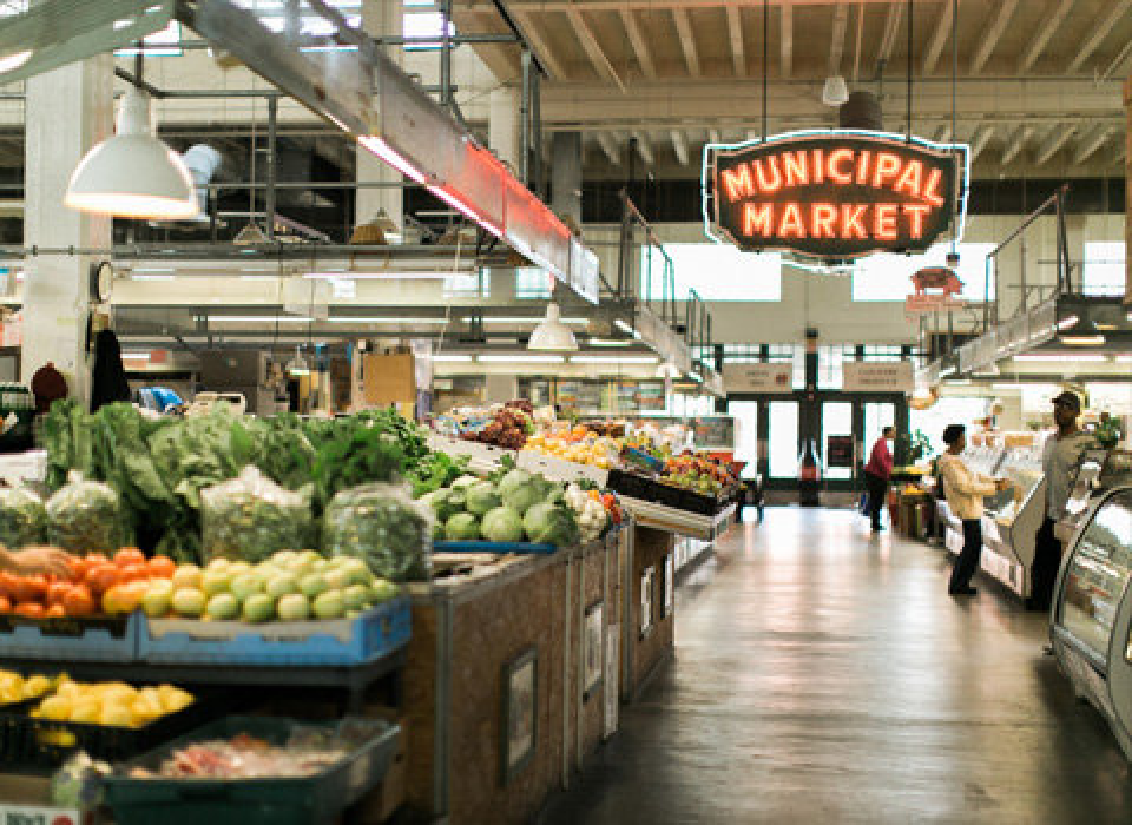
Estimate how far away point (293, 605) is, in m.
3.250
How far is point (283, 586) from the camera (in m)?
3.307
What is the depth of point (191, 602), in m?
3.332
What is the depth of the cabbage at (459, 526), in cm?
530.5
